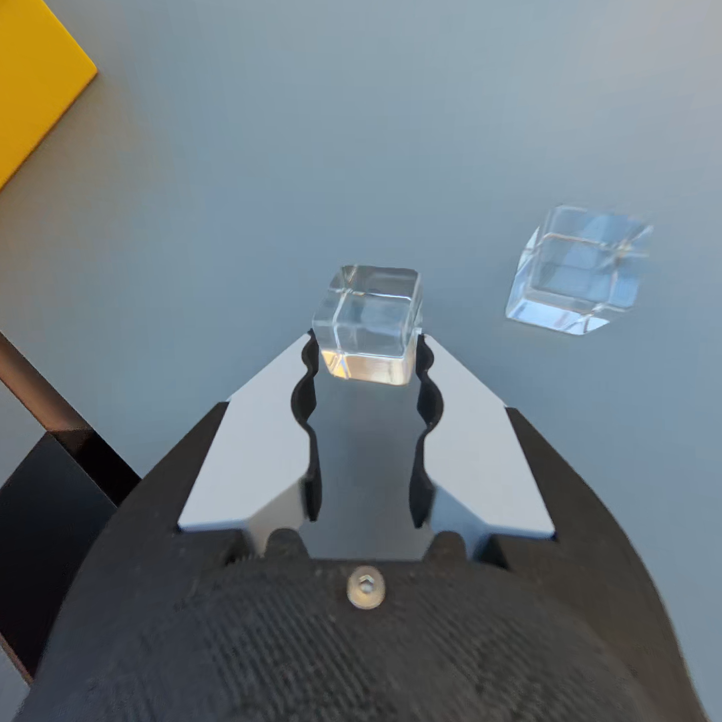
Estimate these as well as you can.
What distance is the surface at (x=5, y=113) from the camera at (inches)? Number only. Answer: 8
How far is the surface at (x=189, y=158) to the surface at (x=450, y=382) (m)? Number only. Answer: 0.23
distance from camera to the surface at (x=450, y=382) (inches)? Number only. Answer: 4
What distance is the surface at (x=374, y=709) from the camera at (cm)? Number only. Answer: 4
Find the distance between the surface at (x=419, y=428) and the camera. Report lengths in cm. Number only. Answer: 16
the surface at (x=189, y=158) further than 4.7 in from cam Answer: Yep.
